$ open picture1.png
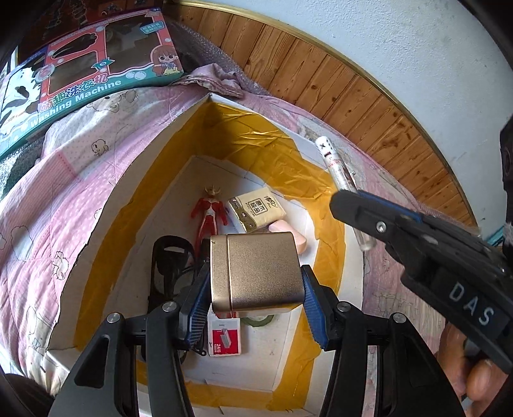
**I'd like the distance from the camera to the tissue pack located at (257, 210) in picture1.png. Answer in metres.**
0.271 m.

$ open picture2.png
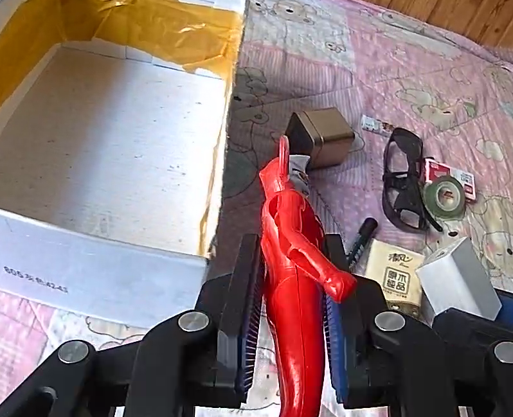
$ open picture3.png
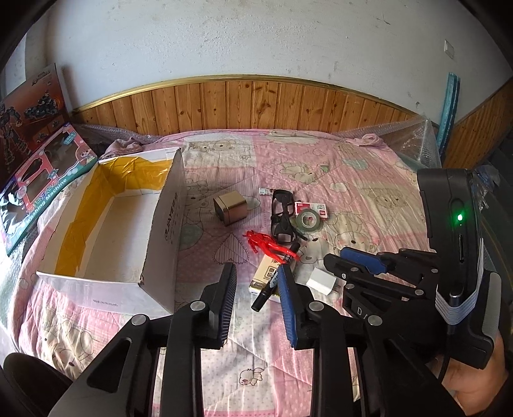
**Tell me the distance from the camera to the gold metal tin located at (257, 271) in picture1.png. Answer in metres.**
0.106 m.

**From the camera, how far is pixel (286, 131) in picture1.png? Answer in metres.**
0.230 m.

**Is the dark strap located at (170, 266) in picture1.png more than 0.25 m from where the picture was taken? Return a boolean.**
False

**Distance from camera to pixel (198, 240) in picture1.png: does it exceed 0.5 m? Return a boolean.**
False

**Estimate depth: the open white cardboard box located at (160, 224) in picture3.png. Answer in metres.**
0.255 m.

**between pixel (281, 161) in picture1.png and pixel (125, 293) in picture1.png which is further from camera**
Pixel (281, 161) in picture1.png.

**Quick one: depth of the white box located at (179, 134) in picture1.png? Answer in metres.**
0.196 m.

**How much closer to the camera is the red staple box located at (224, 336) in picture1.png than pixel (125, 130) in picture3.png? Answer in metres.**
0.415 m.

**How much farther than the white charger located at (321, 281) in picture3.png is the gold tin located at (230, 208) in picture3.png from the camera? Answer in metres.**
0.072 m.

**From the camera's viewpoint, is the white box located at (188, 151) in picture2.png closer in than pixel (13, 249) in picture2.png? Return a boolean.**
False

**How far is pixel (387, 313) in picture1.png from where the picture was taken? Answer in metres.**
0.311 m.

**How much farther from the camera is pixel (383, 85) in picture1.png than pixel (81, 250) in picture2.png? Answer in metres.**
0.180 m.

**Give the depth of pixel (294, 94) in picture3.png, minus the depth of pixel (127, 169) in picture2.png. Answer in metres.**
0.259 m.

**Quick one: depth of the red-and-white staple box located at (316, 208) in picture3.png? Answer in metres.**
0.416 m.

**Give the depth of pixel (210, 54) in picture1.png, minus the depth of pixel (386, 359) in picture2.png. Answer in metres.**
0.323 m.

